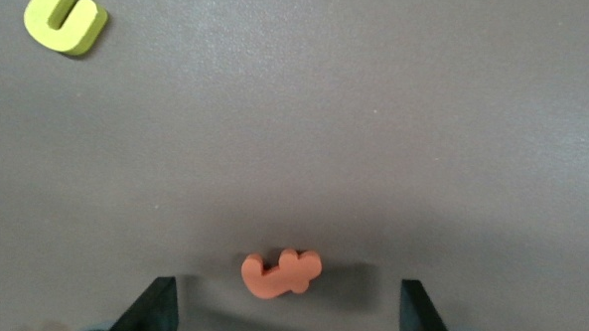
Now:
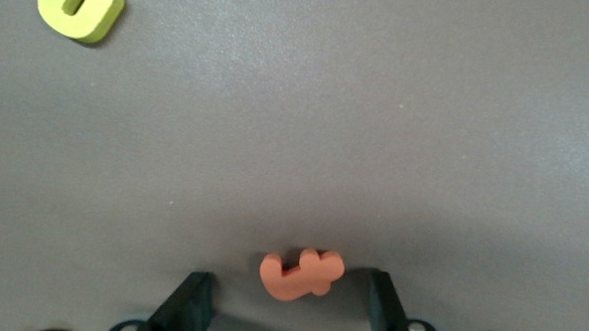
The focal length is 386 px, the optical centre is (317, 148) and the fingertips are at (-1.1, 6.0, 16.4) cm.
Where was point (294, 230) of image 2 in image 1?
[276, 231]
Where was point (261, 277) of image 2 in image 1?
[243, 276]
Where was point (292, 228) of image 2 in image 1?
[274, 229]
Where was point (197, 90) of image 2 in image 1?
[179, 99]
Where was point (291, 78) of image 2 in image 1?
[269, 85]
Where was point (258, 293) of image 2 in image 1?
[240, 291]
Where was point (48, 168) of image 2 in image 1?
[37, 175]
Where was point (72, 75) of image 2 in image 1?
[58, 86]
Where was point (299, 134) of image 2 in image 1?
[278, 140]
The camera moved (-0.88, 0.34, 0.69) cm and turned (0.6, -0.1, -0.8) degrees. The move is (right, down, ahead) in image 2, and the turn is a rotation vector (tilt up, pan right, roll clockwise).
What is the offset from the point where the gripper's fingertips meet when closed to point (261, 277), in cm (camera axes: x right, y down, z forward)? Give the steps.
Same point in image 1: (243, 276)
Lens distortion: small
With the camera's turn undone = (243, 276) rotated by (-0.6, 0.1, 0.8) degrees = (242, 279)
Shift in x = 242 - 261 = -19 px
Pixels from centre = 242 - 317 = -75 px
Depth = (focal length * move right - pixels from centre * move ahead) / shift = (386 * (-0.88) - (-75) * 0.69) / (-19) = (-339.68 - (-51.75)) / (-19) = -287.93 / (-19) = 15.2 cm
Right of the camera = (x - centre x) * depth / focal length = (261 - 317) * 15.2 / 386 = -2.2 cm
Down from the camera = (y - centre y) * depth / focal length = (277 - 148) * 15.2 / 386 = 5.1 cm
Offset = (right, down, depth) - fingertips = (-2.2, 5.1, 15.2) - (-1.1, 6.0, 16.4) = (-1.1, -0.9, -1.2) cm
Is that point where the fingertips would close? maybe
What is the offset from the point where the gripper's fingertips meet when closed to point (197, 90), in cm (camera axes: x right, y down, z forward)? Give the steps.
Same point in image 1: (179, 99)
Lens distortion: small
With the camera's turn undone = (179, 99) rotated by (-0.6, 0.1, 0.8) degrees = (181, 101)
Shift in x = 181 - 197 = -16 px
Pixels from centre = 181 - 317 = -136 px
Depth = (focal length * move right - pixels from centre * move ahead) / shift = (386 * (-0.88) - (-136) * 0.69) / (-16) = (-339.68 - (-93.84)) / (-16) = -245.84 / (-16) = 15.4 cm
Right of the camera = (x - centre x) * depth / focal length = (197 - 317) * 15.4 / 386 = -4.8 cm
Down from the camera = (y - centre y) * depth / focal length = (90 - 148) * 15.4 / 386 = -2.3 cm
Offset = (right, down, depth) - fingertips = (-4.8, -2.3, 15.4) - (-1.1, 6.0, 16.4) = (-3.7, -8.3, -1.0) cm
Is that point where the fingertips would close? no
